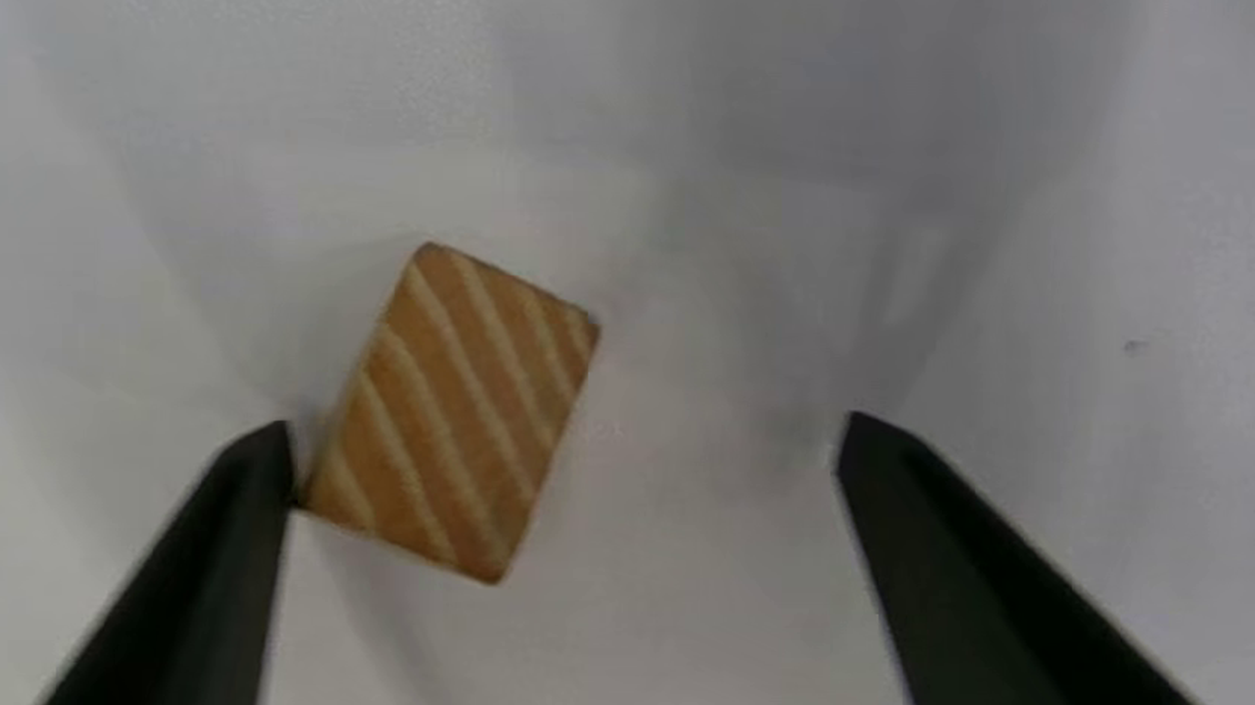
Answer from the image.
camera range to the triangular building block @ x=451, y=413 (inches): 5
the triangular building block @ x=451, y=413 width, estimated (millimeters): 26
